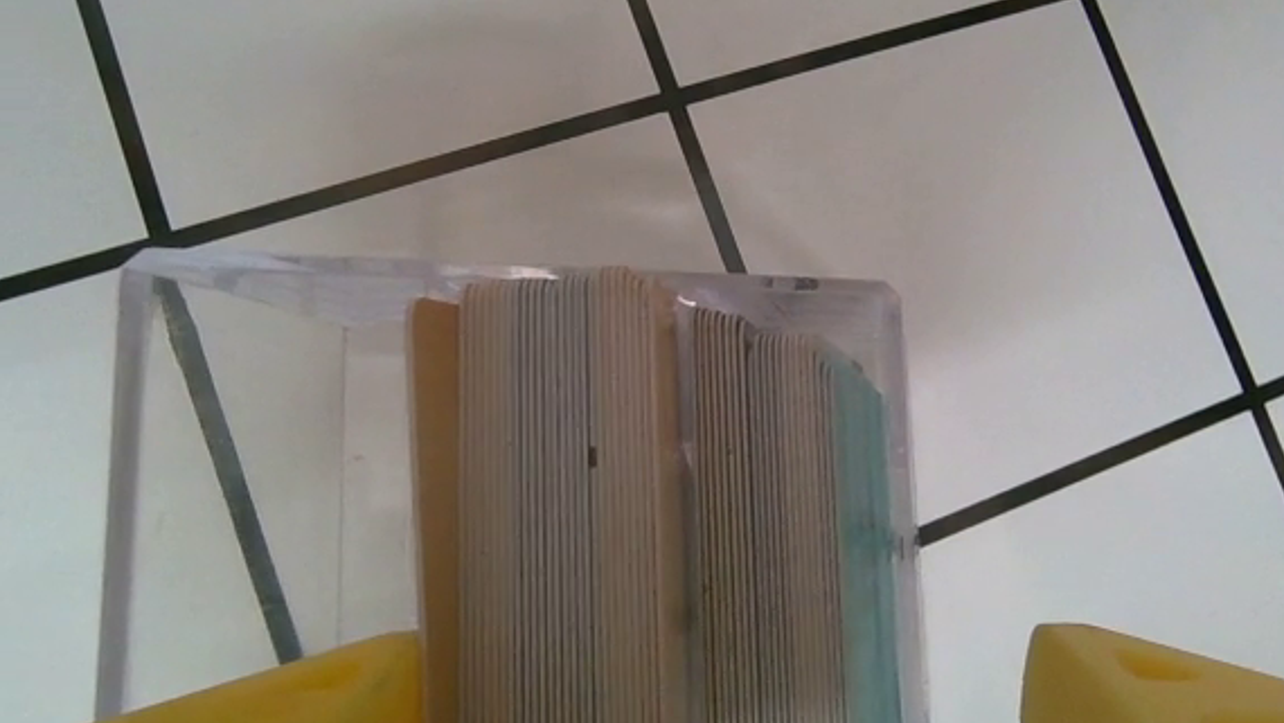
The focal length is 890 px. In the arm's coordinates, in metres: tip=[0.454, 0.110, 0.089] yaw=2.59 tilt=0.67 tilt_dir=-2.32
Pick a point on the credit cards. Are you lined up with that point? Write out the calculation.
Credit cards: at (595, 564)
Spot straight below the gripper: (737, 675)
Error right in the picture ~ -0.015 m
Error up in the picture ~ 0.012 m
Picture right, in the arm's axes = (cos(yaw), sin(yaw)) = (cos(2.59), sin(2.59)) = (-0.852, 0.524)
Picture up, in the arm's axes = (-sin(yaw), cos(yaw)) = (-0.524, -0.852)
Move = error right * picture right + error up * picture up = -0.015 * (-0.852, 0.524) + 0.012 * (-0.524, -0.852) = (0.006, -0.018) m
Goal = tip + move = (0.454, 0.110) + (0.006, -0.018) = (0.460, 0.092) m
Length of the move = sqrt(0.006**2 + (-0.018)**2) = 0.019 m
Lined up (within 0.02 m)? 0.019 < 0.02, so yes
